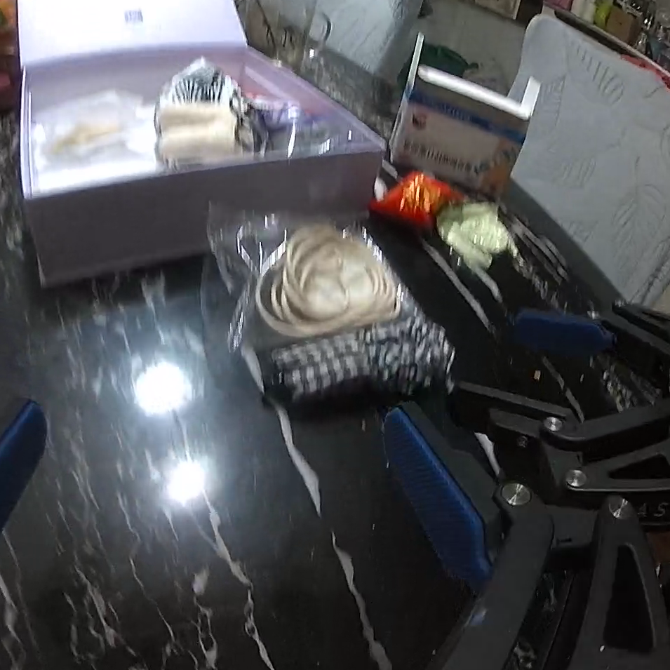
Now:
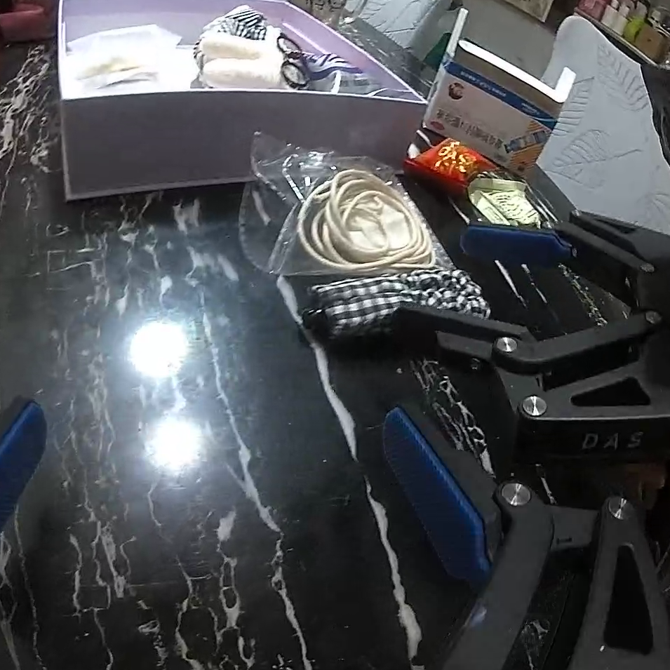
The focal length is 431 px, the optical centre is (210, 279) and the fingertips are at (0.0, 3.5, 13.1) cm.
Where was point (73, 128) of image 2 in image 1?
[39, 219]
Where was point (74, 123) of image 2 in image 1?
[39, 214]
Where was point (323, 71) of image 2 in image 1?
[280, 126]
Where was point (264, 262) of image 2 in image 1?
[225, 335]
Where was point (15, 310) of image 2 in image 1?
[2, 397]
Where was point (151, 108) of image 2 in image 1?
[109, 192]
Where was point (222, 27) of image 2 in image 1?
[176, 90]
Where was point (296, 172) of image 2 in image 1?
[250, 242]
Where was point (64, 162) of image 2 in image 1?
[36, 250]
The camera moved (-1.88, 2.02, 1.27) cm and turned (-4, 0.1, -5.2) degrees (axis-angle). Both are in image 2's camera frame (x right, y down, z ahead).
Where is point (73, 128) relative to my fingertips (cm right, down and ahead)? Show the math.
Same point in image 1: (39, 219)
Lens distortion: too large to triangulate
Depth by eye ≈ 18.5 cm
Right of the camera ≈ -6.4 cm
Down from the camera ≈ -7.0 cm
Offset = (right, down, depth) - fingertips = (-6.4, -7.0, 18.5) - (0.0, 3.5, 13.1) = (-6.4, -10.5, 5.4) cm
Between the fingers? no
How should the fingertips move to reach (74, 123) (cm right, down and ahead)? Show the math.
Same point in image 1: (39, 214)
Lens distortion: too large to triangulate
Depth by eye ≈ 18.3 cm
Right of the camera ≈ -6.3 cm
Down from the camera ≈ -7.2 cm
Offset = (right, down, depth) - fingertips = (-6.3, -7.2, 18.3) - (0.0, 3.5, 13.1) = (-6.3, -10.7, 5.2) cm
Between the fingers? no
